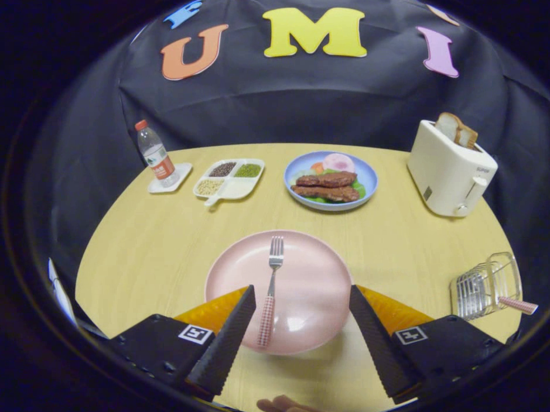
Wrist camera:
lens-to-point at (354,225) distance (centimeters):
31.3
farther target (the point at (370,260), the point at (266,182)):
point at (266,182)
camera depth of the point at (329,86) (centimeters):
48.7
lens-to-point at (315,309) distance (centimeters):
20.4
